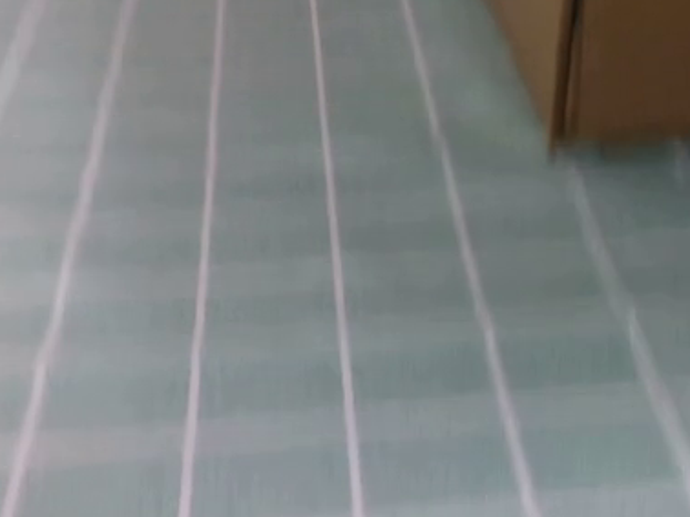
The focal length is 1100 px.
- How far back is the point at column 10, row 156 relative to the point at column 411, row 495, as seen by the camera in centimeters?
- approximately 15.9 cm
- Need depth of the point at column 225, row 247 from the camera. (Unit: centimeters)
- approximately 40.8 cm
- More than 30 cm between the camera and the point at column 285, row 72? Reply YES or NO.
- YES
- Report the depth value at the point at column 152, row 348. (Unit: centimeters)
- approximately 36.3 cm
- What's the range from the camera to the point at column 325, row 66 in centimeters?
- approximately 52.4 cm
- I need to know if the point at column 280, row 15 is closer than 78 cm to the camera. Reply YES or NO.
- YES
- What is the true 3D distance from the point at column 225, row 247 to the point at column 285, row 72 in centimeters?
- approximately 14.0 cm
